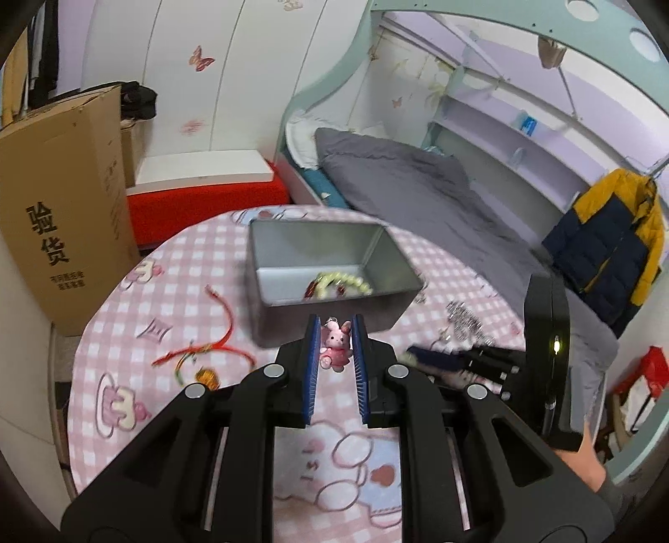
Which is the closer of the two, the spot at pixel (x=398, y=250) or the spot at pixel (x=521, y=159)?

spot at pixel (x=398, y=250)

Which is the closer of the two, the grey tin located at (x=292, y=247) or the pink bunny charm located at (x=334, y=344)?

pink bunny charm

Which is the closer of the two, the spot at pixel (x=326, y=35) or the spot at pixel (x=322, y=119)?

spot at pixel (x=326, y=35)

Which is the closer of the two, the spot at pixel (x=124, y=347) or the spot at pixel (x=556, y=266)?

spot at pixel (x=124, y=347)

What's the camera's distance to the spot at pixel (x=172, y=334) (cm)? Just the number.

18

Find the distance between the grey tin located at (x=292, y=247) and the pink bunny charm located at (x=334, y=344). [cm] Just the number.

15

